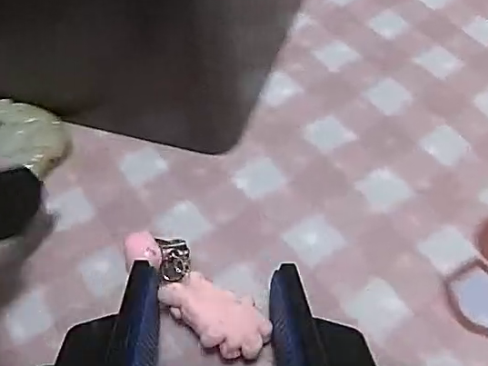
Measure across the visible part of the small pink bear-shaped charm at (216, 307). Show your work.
True size: about 1.3 cm
Edges: (199, 340), (226, 289)
Apparent size = sqrt((226 - 199)^2 + (340 - 289)^2) = 58 px
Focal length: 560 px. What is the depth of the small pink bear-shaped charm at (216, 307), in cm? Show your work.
Depth = focal length * true size / apparent size = 560 * 1.3 / 58 = 12.6 cm
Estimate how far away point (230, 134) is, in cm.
15.6
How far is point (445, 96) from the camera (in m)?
0.161
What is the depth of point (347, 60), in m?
0.176
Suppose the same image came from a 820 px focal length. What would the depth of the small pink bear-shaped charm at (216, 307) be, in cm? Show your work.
Depth = focal length * true size / apparent size = 820 * 1.3 / 58 = 18.4 cm
